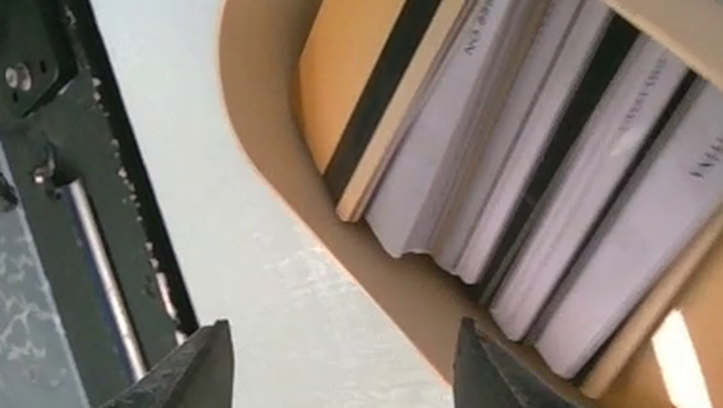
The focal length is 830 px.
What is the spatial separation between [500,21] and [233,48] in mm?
92

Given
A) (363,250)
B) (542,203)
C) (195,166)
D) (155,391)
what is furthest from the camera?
(195,166)

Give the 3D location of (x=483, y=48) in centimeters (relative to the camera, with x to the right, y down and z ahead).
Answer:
(2.7, -3.4, 18.2)

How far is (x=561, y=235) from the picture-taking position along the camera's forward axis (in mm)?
192

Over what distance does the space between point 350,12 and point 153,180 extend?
6.89 inches

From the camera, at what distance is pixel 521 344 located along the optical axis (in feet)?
0.69

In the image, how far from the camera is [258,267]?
0.32 meters

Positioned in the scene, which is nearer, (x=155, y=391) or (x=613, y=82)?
(x=155, y=391)

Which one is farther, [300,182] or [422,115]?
[300,182]

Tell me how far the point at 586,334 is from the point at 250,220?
0.16 metres

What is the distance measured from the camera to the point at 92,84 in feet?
1.25

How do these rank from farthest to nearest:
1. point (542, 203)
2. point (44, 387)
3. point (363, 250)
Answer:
point (44, 387) → point (363, 250) → point (542, 203)

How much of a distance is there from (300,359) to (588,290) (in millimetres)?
154

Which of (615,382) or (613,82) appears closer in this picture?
(613,82)

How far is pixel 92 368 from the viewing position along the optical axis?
441 millimetres

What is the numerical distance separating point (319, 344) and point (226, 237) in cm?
6.3

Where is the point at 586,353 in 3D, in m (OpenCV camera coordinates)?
(0.054, 0.036, 0.196)

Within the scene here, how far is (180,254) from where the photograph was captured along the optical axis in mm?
364

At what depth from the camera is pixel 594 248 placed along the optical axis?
0.617ft

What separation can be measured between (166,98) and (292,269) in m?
0.09

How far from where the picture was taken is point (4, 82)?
17.02 inches

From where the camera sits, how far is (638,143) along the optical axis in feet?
0.57

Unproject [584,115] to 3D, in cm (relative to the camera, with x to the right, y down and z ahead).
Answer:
(4.8, -1.9, 18.0)
